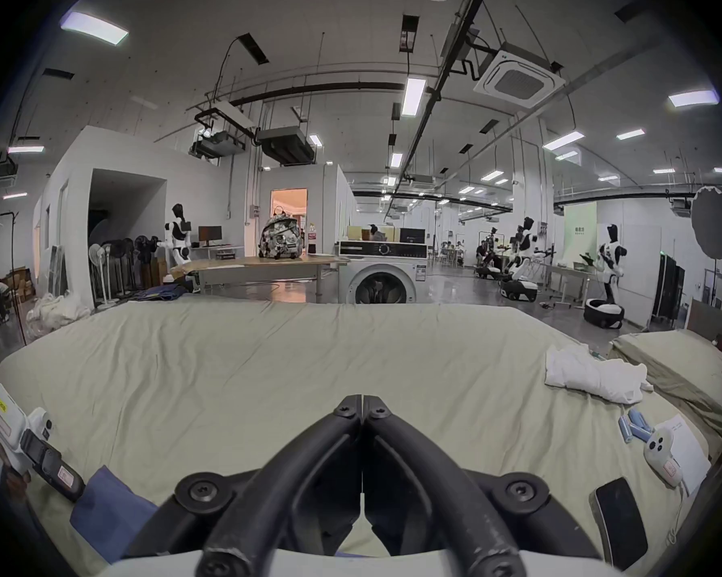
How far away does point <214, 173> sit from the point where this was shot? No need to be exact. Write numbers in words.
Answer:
Four hundred ninety-three centimetres
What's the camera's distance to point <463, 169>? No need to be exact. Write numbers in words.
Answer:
Seven hundred twelve centimetres
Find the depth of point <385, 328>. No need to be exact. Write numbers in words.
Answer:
Seventy-one centimetres
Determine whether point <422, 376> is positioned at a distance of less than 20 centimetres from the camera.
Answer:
No
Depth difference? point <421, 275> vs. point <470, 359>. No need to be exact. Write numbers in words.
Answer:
Ninety-nine centimetres
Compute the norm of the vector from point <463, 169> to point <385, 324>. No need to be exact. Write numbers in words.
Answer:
Eight hundred fifty-seven centimetres
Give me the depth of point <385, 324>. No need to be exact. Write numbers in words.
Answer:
Seventy-five centimetres
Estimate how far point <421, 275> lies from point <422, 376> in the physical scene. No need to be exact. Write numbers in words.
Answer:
One hundred eleven centimetres
